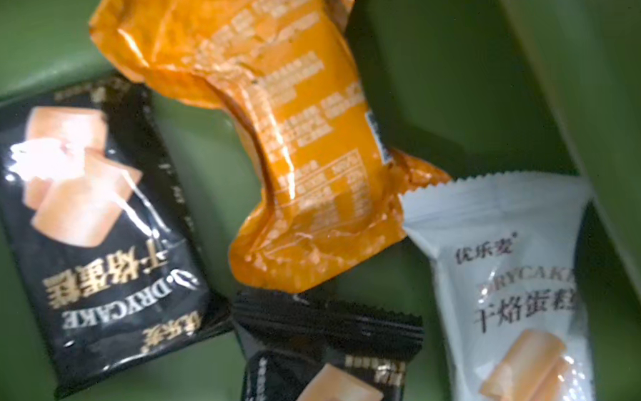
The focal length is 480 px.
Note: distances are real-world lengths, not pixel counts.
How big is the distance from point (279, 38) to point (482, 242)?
0.069m

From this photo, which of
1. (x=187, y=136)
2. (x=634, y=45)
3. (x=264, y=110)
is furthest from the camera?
(x=187, y=136)

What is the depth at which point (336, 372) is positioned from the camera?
0.125 meters

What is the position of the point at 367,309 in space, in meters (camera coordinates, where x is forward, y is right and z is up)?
(0.132, 0.013, -0.029)

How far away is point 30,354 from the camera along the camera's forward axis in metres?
0.126

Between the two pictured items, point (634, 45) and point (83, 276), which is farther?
point (83, 276)

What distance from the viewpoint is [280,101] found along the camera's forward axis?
0.119m

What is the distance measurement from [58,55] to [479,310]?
128 millimetres

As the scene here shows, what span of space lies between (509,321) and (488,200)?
0.032 metres

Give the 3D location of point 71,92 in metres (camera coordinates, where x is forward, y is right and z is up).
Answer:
(0.120, -0.060, 0.023)

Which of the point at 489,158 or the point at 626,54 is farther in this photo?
the point at 489,158

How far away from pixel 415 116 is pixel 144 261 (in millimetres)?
88

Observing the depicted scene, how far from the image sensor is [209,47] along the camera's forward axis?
0.393ft

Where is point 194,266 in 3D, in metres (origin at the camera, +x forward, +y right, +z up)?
(0.124, -0.033, -0.017)

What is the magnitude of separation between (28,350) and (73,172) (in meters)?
0.049

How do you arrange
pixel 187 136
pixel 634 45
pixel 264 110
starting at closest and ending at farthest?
pixel 634 45, pixel 264 110, pixel 187 136

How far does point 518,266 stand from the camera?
0.127 metres

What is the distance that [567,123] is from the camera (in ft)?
0.249

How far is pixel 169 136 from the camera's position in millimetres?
142

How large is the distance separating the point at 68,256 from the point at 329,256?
0.066 metres

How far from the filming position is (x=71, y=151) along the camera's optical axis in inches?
4.63

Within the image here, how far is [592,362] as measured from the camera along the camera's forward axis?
138 mm

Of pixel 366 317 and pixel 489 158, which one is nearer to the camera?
pixel 366 317
